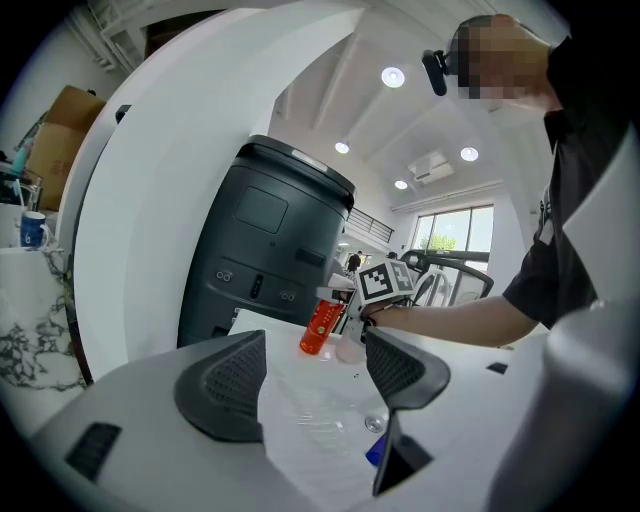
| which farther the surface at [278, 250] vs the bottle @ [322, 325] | The surface at [278, 250] |
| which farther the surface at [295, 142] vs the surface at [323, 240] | The surface at [295, 142] |
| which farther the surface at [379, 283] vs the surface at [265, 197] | The surface at [265, 197] |
